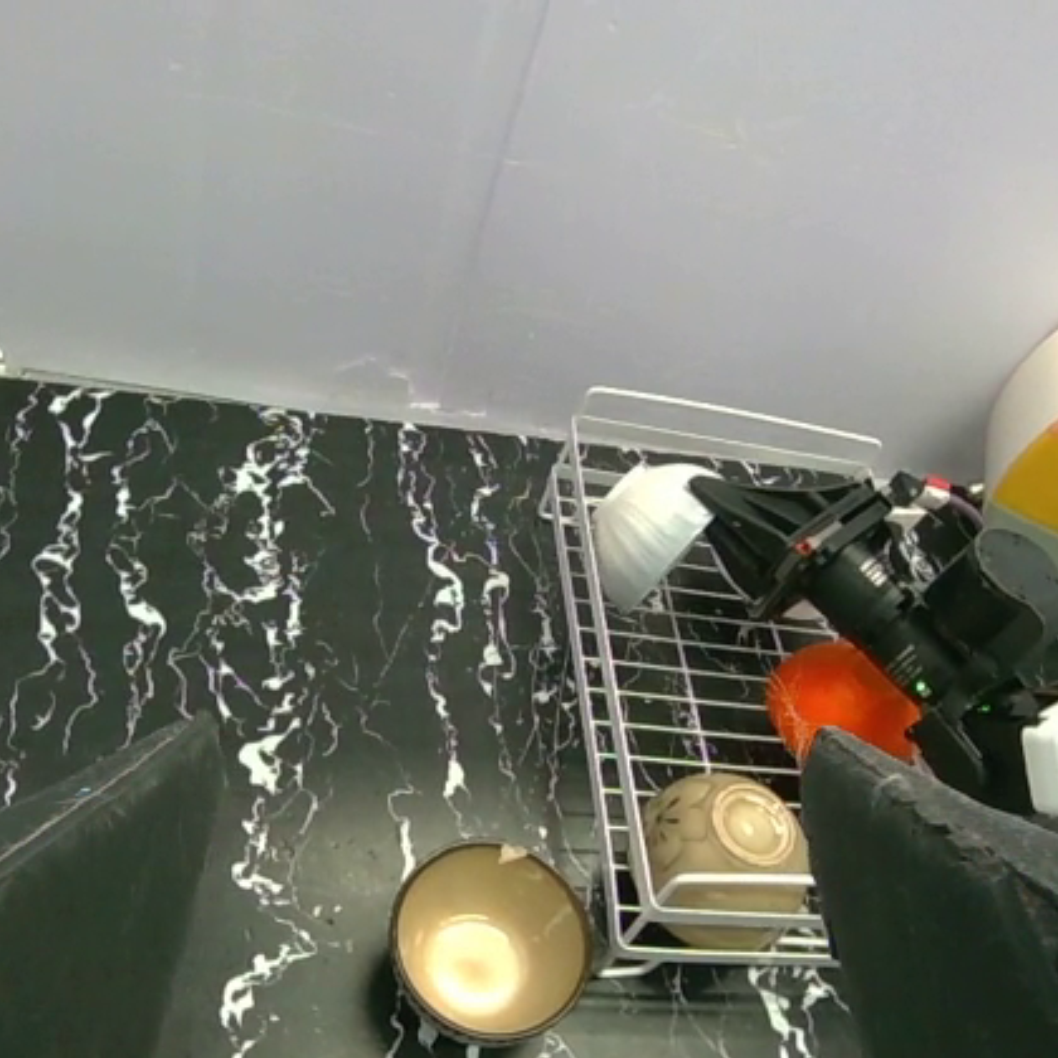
<question>wondering how long the white bowl @ (x=648, y=517) is
Report lengths in millimetres.</question>
<answer>99</answer>
<question>gripper aperture needed for the white bowl @ (x=648, y=517) in millimetres?</question>
<answer>68</answer>
<question>Who's closer to the camera, the rack @ (x=671, y=673) or the white bowl @ (x=648, y=517)?</question>
<answer>white bowl</answer>
